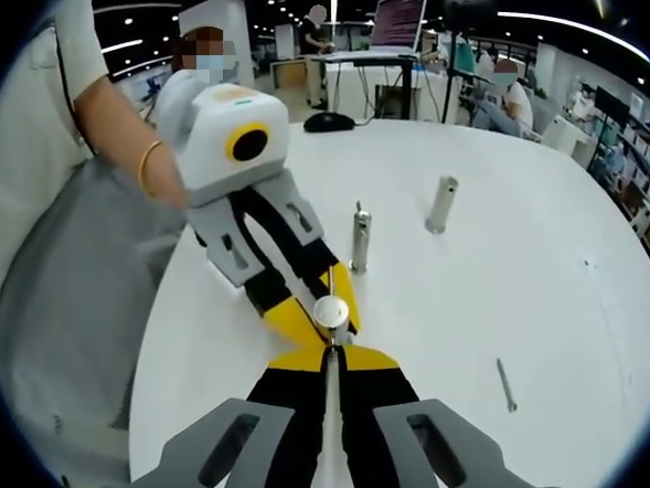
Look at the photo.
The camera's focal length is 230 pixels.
Measure the straight-line distance from the surface at (412, 229) to the upright metal pin at (331, 310). [mm] Leave out the unit.
Answer:
168
closer to camera: the surface at (412, 229) or the upright metal pin at (331, 310)?
Answer:
upright metal pin at (331, 310)
Tell me how far into the scene the surface at (300, 114) sits, measured from the camera. [mm] Leave out the unit.
Answer:
2912
Compared with the surface at (448, 369), is the surface at (429, 203) farther from the camera?
Answer:
yes
Can you measure the surface at (429, 203) to the surface at (390, 296), in mm? Leave out the unit.
Answer:
151
Calculate the distance from the surface at (300, 114) to the surface at (220, 215). [mm] Leave out the unit.
Answer:
3317
distance from camera to the surface at (390, 296), in mm? Leave out the unit.
Answer:
196
